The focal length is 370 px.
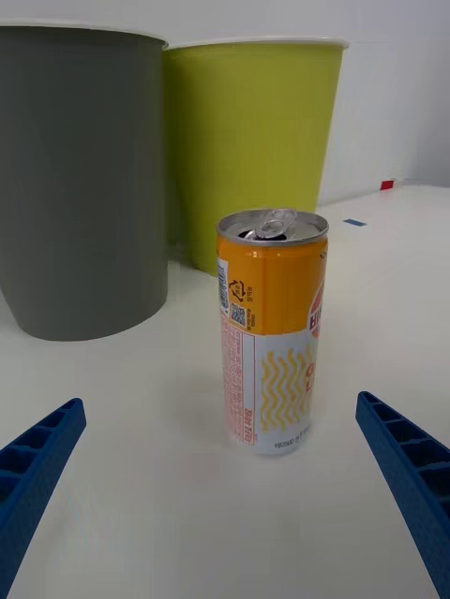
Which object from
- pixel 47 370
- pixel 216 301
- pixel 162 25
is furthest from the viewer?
pixel 162 25

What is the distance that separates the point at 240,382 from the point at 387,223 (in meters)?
0.502

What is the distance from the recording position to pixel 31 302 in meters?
0.312

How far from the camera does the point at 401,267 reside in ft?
1.454

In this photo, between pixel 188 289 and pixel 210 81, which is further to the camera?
pixel 188 289

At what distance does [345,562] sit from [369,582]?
0.036 ft

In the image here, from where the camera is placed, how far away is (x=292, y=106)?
34.0cm

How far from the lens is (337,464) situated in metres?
0.204

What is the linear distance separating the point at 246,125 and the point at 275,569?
333 mm

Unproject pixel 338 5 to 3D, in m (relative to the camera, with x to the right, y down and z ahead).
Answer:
(0.169, -0.436, 0.536)

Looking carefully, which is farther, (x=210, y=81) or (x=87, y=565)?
(x=210, y=81)

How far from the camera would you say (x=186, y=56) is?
0.319m

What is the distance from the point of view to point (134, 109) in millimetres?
267

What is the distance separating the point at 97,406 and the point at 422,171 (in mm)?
862

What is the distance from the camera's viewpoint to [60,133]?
24.3 cm

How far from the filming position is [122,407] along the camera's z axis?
0.253 m

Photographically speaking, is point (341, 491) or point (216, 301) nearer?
point (341, 491)

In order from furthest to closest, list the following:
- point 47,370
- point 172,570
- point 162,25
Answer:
point 162,25 > point 47,370 > point 172,570

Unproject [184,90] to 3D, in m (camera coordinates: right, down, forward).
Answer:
(-0.036, -0.196, 0.339)

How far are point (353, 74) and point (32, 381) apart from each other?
2.147ft

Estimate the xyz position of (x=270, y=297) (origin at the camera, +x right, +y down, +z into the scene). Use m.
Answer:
(0.020, -0.002, 0.161)

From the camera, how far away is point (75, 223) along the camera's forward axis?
0.912ft

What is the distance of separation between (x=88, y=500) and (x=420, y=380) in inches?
9.04
